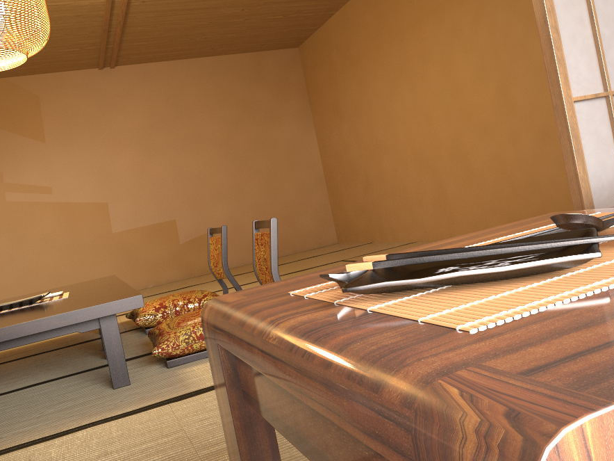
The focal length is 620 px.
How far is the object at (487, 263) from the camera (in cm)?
48.0
